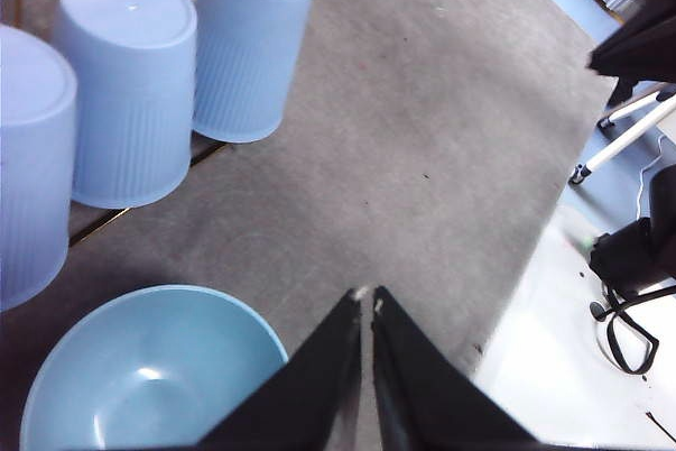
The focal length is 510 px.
Question: The bowl at [146, 373], left or right of the fingertips, and how much? A rough figure will do. Tell me briefly.
Answer: For the bowl at [146, 373]: 0.12 m left.

Question: How far forward until the jaws are level with the bowl at [146, 373]? A rough figure will do. Tell me briefly.
Answer: Roughly 0.12 m ahead of the tips.

Question: What up/down adjustment of the end effector, in its own frame, centers it on the bowl at [146, 373]? A rough figure will do. Tell me briefly.
Answer: Should be 0.13 m down.

